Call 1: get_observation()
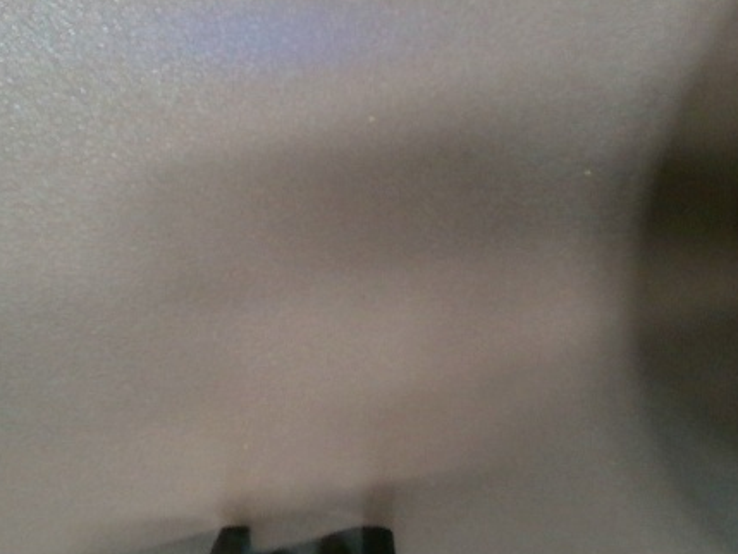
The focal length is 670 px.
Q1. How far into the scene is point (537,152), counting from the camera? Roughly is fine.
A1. About 134 mm

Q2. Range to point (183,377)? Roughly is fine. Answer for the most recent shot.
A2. About 142 mm

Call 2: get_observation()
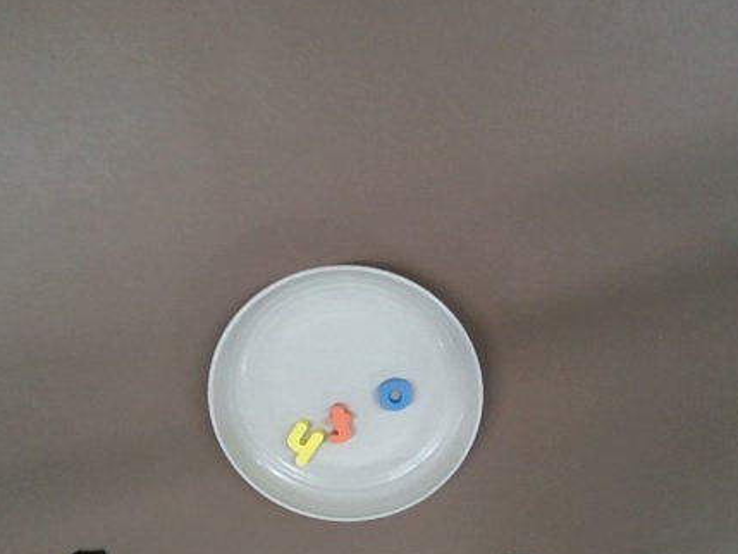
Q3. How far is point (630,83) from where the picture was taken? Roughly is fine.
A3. About 452 mm

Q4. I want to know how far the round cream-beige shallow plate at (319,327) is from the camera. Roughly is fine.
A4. About 486 mm

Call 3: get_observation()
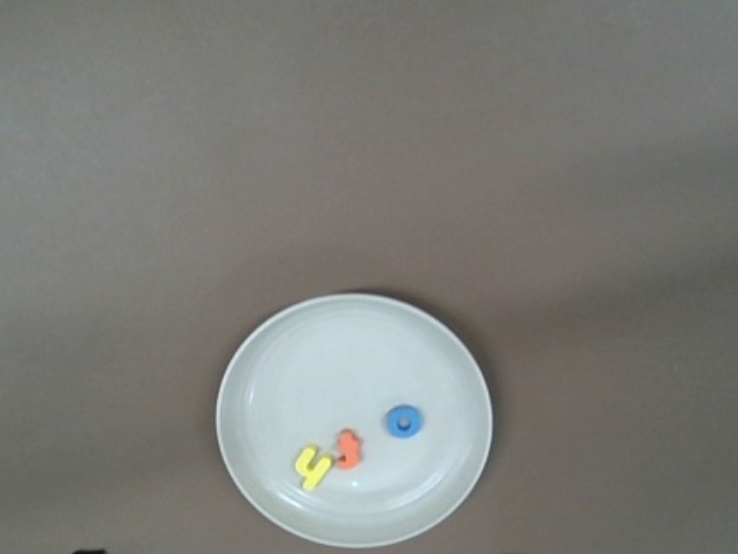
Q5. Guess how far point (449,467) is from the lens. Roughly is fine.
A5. About 492 mm

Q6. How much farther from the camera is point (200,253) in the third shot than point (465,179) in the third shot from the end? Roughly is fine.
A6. 337 mm

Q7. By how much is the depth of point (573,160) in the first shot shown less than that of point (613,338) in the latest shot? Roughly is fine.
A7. 340 mm

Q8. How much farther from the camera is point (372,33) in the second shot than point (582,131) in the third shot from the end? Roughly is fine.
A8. 313 mm

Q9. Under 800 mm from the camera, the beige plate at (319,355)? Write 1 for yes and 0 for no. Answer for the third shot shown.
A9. 1

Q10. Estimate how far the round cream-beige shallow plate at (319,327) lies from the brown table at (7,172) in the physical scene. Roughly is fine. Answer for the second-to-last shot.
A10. About 245 mm

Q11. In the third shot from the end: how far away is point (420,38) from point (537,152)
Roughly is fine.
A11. About 31 mm

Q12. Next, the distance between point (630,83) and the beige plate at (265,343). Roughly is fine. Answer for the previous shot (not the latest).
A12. About 307 mm

